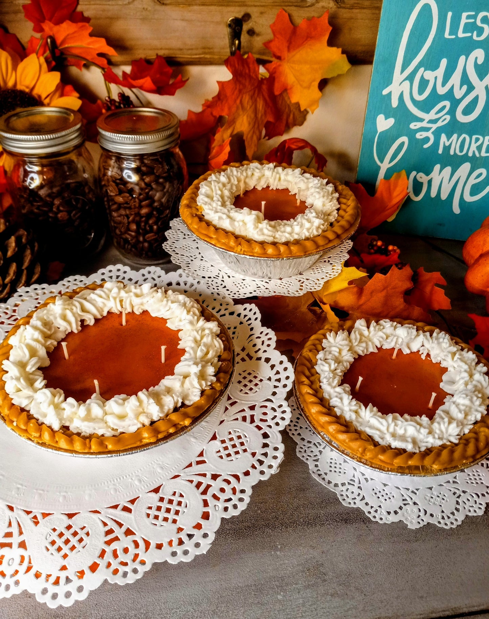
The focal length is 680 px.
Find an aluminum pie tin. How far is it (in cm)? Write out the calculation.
Location: (262, 263)
Opposite edges: (203, 255), (344, 242)
Size in the image = √((344 − 203)² + (255 − 242)²) = 142 px
Actual size ≈ 12.0 cm
Depth = focal length × actual size / size in the image = 680 × 12.0 / 142 = 57.5 cm
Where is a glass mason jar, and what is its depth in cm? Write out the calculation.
Location: (140, 178)
Opposite edges: (139, 107), (143, 263)
Size in the image = √((143 − 139)² + (263 − 107)²) = 156 px
Actual size ≈ 14.2 cm
Depth = focal length × actual size / size in the image = 680 × 14.2 / 156 = 61.9 cm
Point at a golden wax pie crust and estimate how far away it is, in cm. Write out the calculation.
Location: (264, 248)
Opposite edges: (182, 219), (357, 224)
Size in the image = √((357 − 182)² + (224 − 219)²) = 175 px
Actual size ≈ 14.4 cm
Depth = focal length × actual size / size in the image = 680 × 14.4 / 175 = 56.0 cm
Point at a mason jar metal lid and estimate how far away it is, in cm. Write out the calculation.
Location: (138, 130)
Opposite edges: (98, 132), (178, 129)
Size in the image = √((178 − 98)² + (132 − 129)²) = 80 px
Actual size ≈ 7.0 cm
Depth = focal length × actual size / size in the image = 680 × 7.0 / 80 = 59.5 cm
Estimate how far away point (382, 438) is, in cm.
47.4
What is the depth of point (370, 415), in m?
0.482
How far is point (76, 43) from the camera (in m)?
0.643
